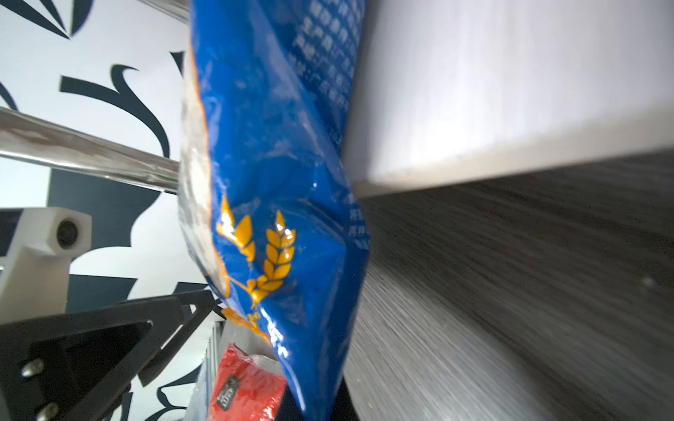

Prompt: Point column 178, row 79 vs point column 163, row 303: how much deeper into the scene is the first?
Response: By about 9.2in.

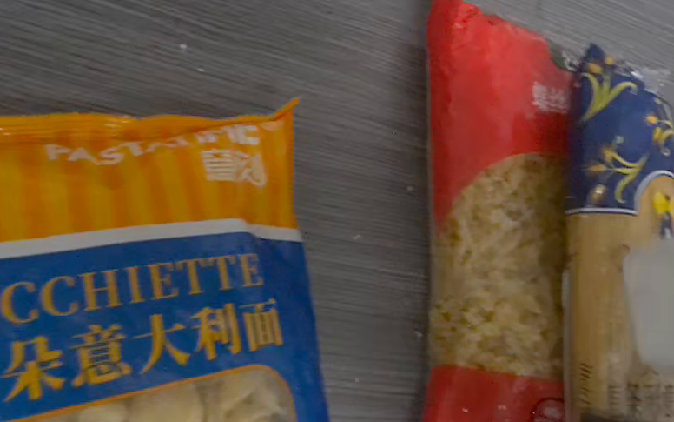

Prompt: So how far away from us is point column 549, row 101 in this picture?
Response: Around 11.9in.

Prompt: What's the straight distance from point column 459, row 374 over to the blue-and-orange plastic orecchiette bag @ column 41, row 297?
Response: I get 6.7in.

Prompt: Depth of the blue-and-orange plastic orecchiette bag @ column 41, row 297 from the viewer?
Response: It's roughly 6.5in from the lens.

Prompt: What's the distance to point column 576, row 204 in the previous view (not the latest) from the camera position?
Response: Somewhere near 3.2in.

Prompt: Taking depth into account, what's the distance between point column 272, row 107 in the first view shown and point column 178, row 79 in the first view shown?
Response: Around 16.2in.

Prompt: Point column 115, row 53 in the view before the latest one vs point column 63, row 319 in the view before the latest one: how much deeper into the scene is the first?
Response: The gap is 8.3in.

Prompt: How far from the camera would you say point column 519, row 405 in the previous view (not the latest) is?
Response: That's 3.3in.

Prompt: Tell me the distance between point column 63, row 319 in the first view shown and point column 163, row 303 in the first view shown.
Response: They're about 1.7in apart.

